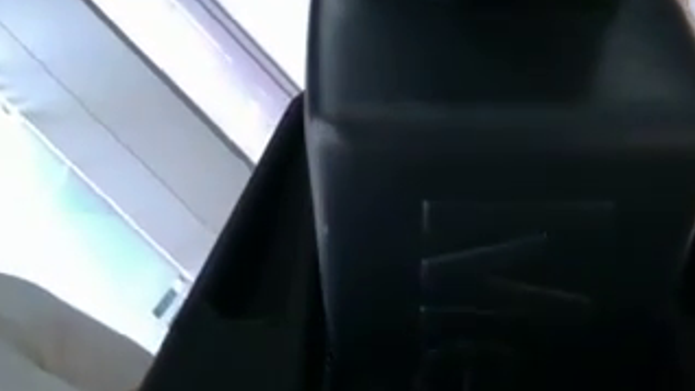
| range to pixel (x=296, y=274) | 8.4 cm |
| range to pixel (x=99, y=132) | 257.4 cm |
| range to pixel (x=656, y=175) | 5.9 cm |
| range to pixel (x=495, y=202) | 6.2 cm |
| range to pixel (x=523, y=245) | 6.6 cm |
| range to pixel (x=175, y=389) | 7.2 cm |
